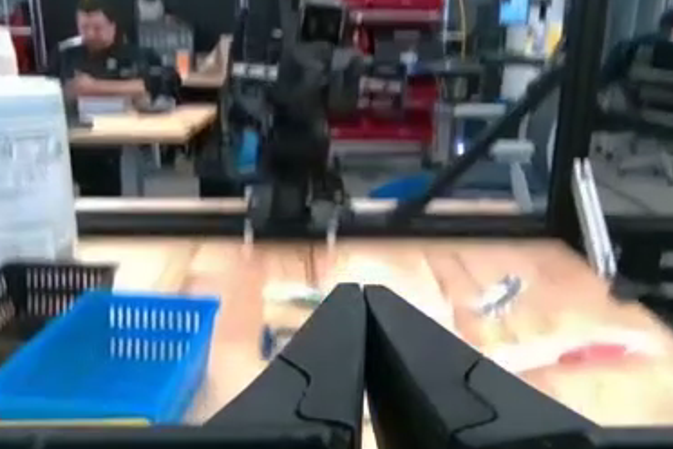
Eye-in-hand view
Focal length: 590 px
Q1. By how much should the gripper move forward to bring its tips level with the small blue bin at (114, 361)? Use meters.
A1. 0.305 meters

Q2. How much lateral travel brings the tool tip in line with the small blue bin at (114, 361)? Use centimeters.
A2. left: 16.9 centimeters

